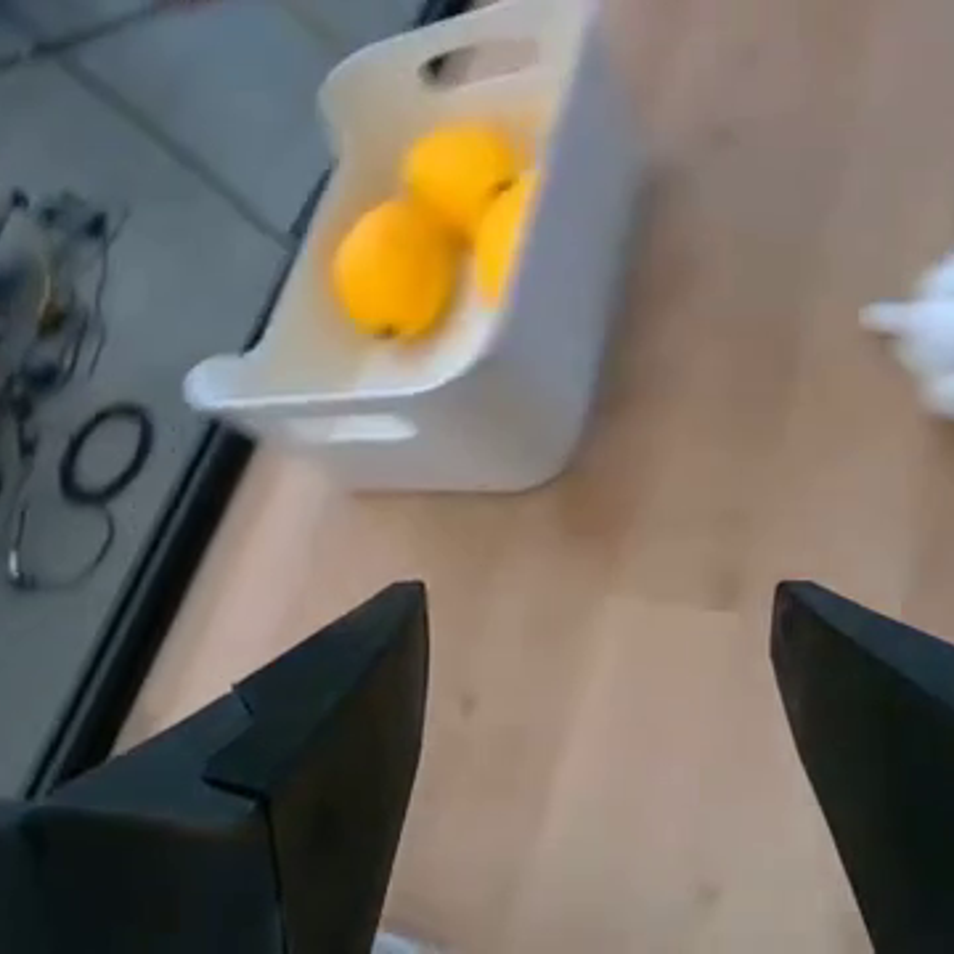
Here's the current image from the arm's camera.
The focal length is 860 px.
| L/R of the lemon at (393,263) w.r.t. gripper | Left |
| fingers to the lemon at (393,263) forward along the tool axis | 0.283 meters |
